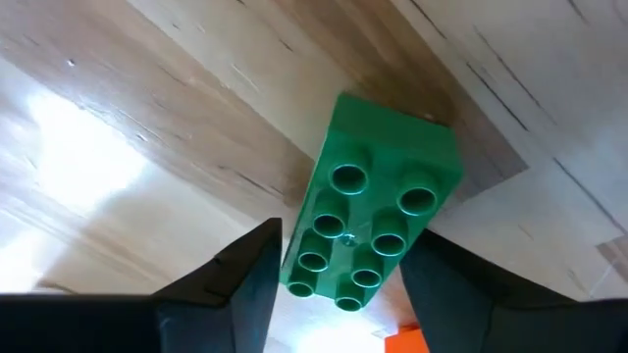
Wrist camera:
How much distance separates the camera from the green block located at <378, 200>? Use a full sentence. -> The camera sees the green block located at <378, 200> at a depth of 73 mm.
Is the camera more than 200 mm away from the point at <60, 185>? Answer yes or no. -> No
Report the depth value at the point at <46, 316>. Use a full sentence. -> The range from the camera to the point at <46, 316> is 35 mm.
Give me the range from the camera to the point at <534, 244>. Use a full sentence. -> The scene depth at the point at <534, 244> is 101 mm.
